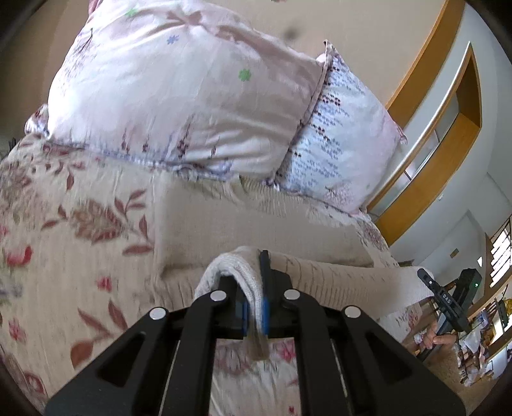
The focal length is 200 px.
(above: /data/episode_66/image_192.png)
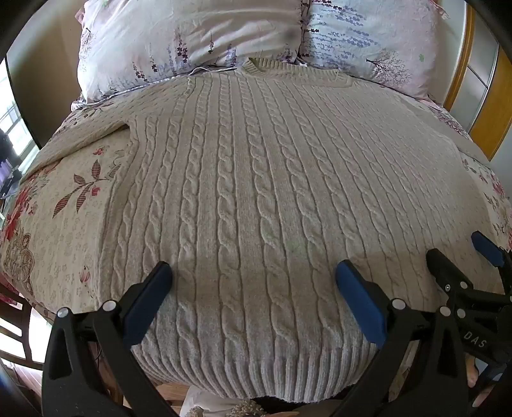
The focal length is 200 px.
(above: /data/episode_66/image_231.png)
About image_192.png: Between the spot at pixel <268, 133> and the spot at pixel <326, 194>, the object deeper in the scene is the spot at pixel <326, 194>.
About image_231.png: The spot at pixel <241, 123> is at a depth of 194 millimeters.
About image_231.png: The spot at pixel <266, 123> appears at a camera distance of 193 millimeters.
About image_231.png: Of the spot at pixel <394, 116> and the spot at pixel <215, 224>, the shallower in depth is the spot at pixel <215, 224>.
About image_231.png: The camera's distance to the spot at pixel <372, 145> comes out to 178 millimeters.
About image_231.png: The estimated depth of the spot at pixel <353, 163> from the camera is 159 millimeters.
